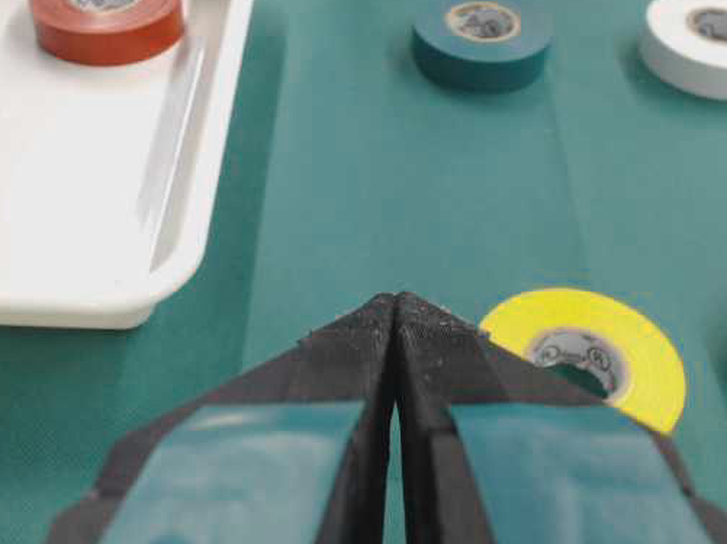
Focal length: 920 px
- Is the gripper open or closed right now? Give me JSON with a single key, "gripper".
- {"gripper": "closed"}
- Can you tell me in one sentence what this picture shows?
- A dark two-fingered gripper points over a green surface with several rolls of coloured tape and a white tray on it.
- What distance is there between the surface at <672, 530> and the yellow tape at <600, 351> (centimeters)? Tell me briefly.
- I'd say 27.1 centimeters.
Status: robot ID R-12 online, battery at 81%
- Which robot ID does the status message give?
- Robot ID R-12
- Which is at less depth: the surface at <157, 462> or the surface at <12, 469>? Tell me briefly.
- The surface at <157, 462> is closer.
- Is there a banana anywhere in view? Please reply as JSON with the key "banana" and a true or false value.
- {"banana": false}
